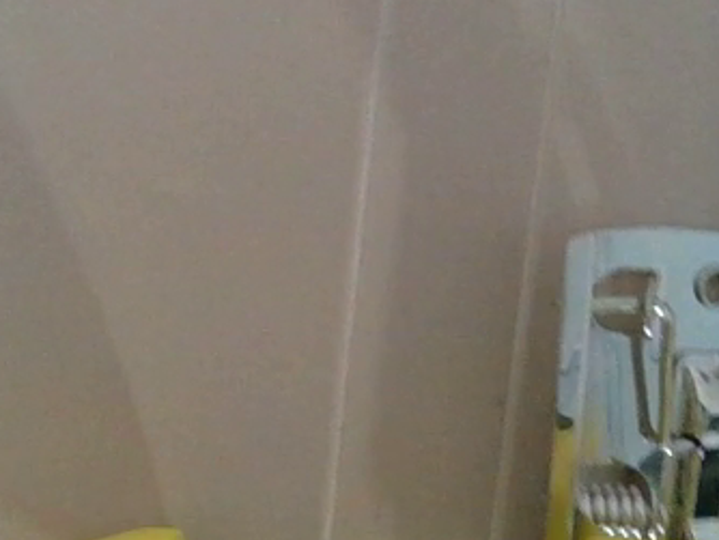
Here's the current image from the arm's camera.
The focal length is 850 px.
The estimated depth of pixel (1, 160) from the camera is 8.4 centimeters.
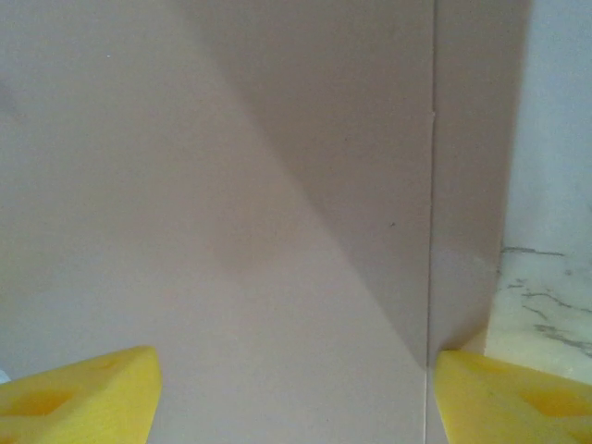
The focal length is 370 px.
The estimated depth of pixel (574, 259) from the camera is 6.4 centimeters.
